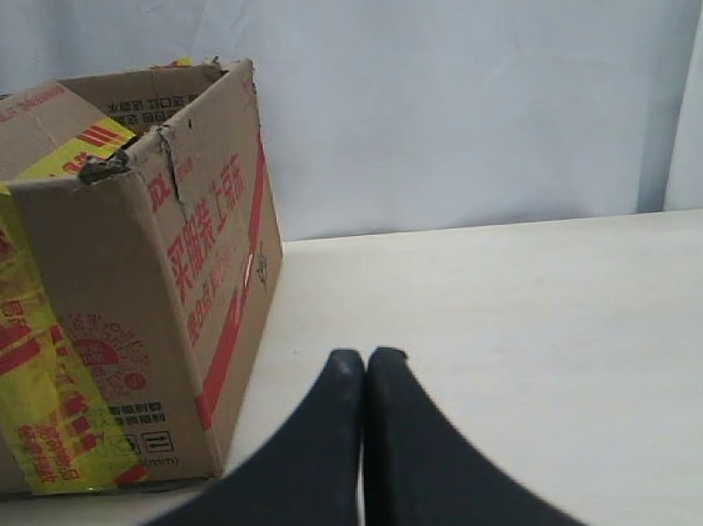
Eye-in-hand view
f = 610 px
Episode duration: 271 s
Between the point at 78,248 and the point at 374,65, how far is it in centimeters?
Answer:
Roughly 42.6 cm in a straight line.
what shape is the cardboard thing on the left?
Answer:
Rectangular box
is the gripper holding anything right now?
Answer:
No, nothing
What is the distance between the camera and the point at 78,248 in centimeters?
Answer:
32.5 cm from the camera.
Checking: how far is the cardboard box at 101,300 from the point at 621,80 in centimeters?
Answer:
Just about 57.3 cm.
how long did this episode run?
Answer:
The episode ran for 271 s.
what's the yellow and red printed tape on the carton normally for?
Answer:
It's normally used to seal cardboard boxes shut.
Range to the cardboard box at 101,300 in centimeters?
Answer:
It's 34.2 cm away.
